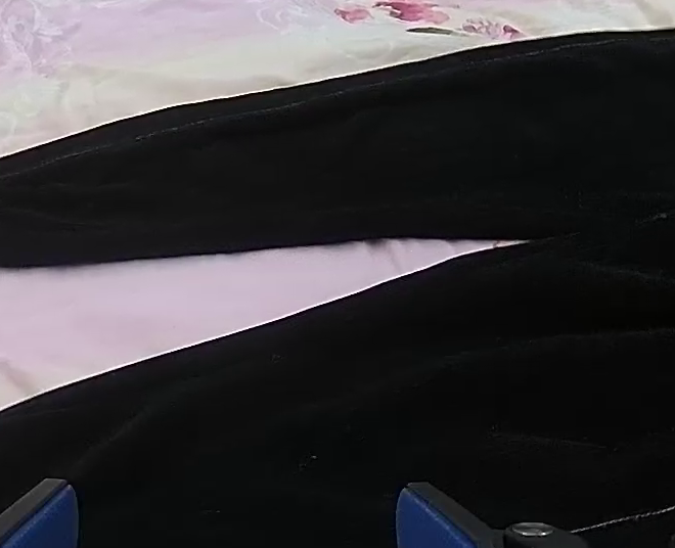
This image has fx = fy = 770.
For the point at (116, 488) and the point at (266, 197), whose distance to the camera is larger? Answer: the point at (266, 197)
Report the depth value at the point at (620, 498). Give it in millimetres. Answer: about 336 millimetres
The point at (94, 245): how much farther than the point at (103, 462) in millimetres? Answer: about 152 millimetres
need distance the point at (116, 488) to the point at (94, 245)
Give it in millimetres. Answer: about 211 millimetres
What's the camera depth reading for the point at (322, 42) in millimetres? Answer: about 707 millimetres
what depth is the point at (348, 538) at
Give it in millimetres. Answer: about 323 millimetres
What's the distance between the point at (348, 538) and the point at (103, 462) in millimetres? Answer: about 131 millimetres
Estimate, in the real 3D scene, the distance from the point at (322, 42) to the point at (266, 197). Give it in millimetres. Answer: about 235 millimetres
